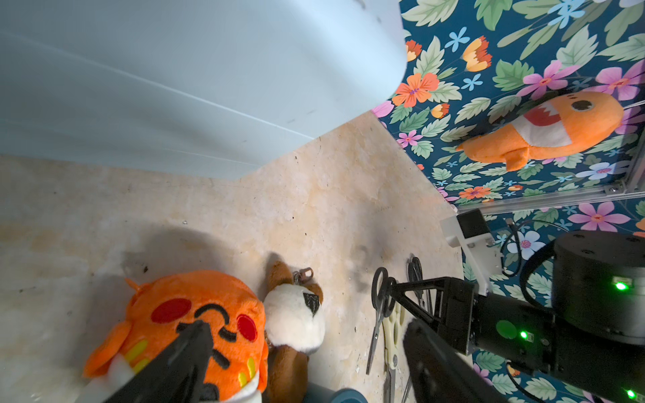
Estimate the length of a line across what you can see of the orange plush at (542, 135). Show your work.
Actual size ≈ 8.9 cm
Opposite edges: (531, 108), (551, 157)
Apparent size = sqrt((551 - 531)^2 + (157 - 108)^2) = 53 px
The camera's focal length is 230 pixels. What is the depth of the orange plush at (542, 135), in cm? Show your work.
Distance from the camera = focal length * actual size / apparent size = 230 * 8.9 / 53 = 38.6 cm
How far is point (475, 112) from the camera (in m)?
0.478
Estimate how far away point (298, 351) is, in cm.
19.1
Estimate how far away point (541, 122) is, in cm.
39.1
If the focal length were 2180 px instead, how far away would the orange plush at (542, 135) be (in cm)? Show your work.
Distance from the camera = focal length * actual size / apparent size = 2180 * 8.9 / 53 = 366.1 cm
